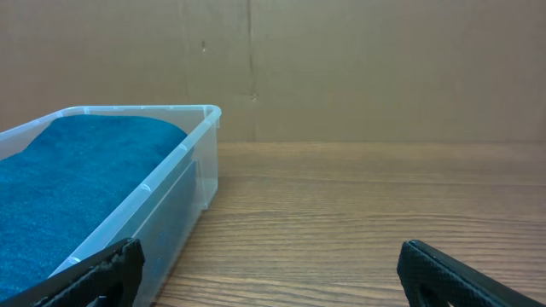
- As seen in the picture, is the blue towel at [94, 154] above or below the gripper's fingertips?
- above
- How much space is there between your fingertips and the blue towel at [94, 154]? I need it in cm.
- 29.7 cm
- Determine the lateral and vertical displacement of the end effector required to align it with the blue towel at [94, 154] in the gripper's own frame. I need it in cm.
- left 20.2 cm, down 6.1 cm
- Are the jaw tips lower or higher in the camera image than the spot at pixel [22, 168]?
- lower
